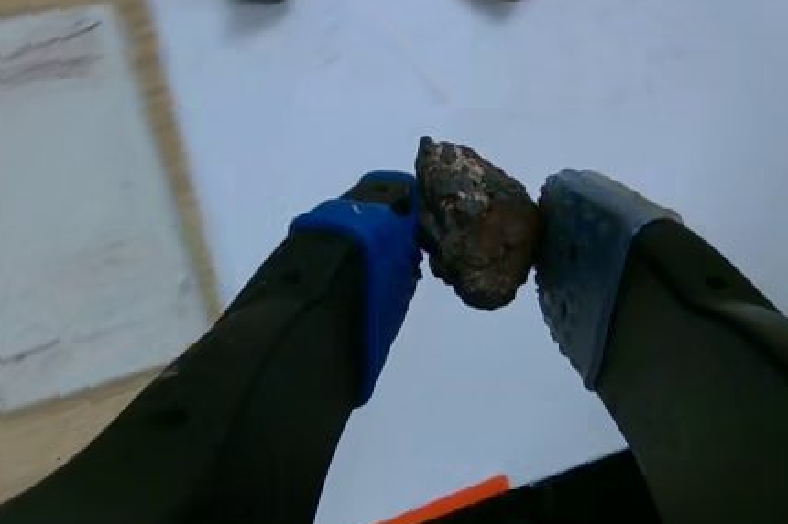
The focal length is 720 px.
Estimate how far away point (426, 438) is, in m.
0.23
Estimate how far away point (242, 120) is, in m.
0.21
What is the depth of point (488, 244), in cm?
12.7
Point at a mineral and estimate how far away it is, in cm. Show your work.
Location: (477, 224)
Edges: (477, 152), (477, 306)
Size in pixels = 306 − 152 = 154 px
Actual size ≈ 2.8 cm
Depth = focal length × actual size ÷ size in pixels = 720 × 2.8 ÷ 154 = 13.1 cm
